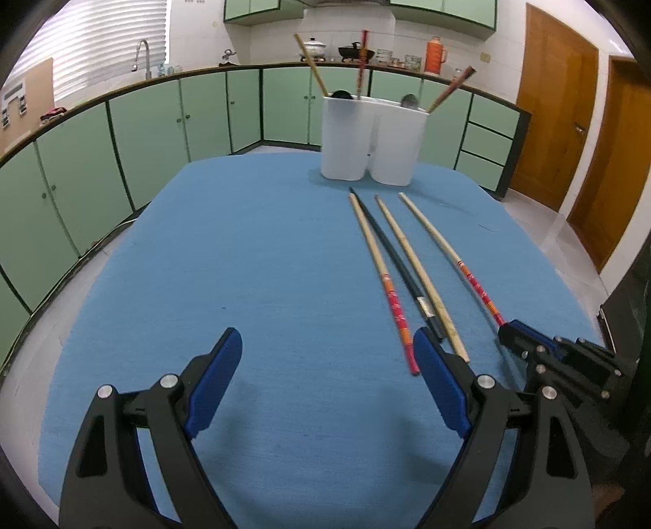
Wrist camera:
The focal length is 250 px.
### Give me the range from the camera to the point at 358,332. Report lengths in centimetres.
Roughly 17.3 centimetres.

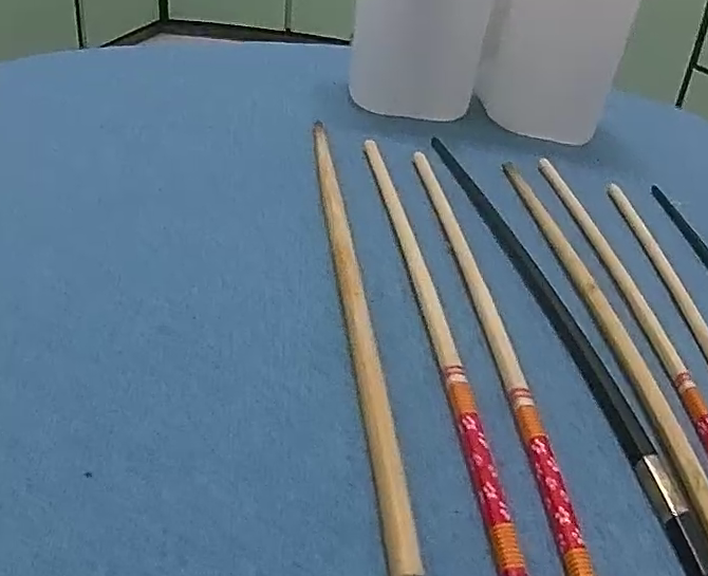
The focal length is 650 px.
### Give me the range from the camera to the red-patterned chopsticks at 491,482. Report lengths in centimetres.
Roughly 15.9 centimetres.

